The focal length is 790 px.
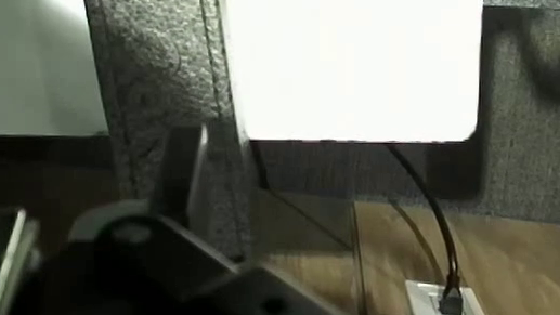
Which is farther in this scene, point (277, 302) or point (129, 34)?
point (129, 34)

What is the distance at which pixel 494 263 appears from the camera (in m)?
1.133

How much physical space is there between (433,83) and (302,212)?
948mm

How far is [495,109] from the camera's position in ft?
4.290

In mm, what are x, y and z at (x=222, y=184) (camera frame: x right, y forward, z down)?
(-22, 312, 10)

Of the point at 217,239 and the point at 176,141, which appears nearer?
the point at 176,141

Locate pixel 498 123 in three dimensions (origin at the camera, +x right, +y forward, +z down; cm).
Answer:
(36.2, 131.5, -5.7)

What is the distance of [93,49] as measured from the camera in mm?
304

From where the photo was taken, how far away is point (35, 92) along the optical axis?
33.3 centimetres

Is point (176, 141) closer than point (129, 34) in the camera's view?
Yes

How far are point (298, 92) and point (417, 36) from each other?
0.174ft

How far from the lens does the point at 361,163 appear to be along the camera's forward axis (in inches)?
53.03

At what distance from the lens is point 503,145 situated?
132.6cm

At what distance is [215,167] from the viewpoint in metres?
0.310

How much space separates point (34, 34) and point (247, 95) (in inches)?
3.65

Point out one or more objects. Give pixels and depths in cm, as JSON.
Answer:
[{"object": "grey block", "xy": [160, 60], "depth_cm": 30.2}]

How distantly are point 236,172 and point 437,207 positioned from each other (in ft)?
3.386

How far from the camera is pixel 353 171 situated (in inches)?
53.18
